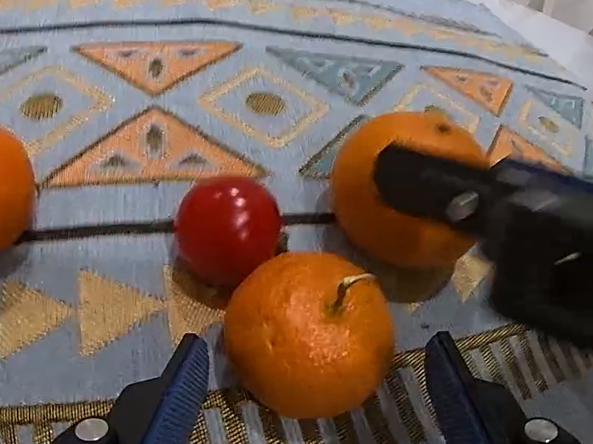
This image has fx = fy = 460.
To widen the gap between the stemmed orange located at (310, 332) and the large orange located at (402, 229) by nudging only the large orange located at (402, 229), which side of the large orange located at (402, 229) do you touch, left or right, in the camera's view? Left.
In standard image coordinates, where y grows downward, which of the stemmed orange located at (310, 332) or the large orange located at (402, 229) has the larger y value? The stemmed orange.
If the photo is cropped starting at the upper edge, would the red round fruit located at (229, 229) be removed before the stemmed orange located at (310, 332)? Yes.
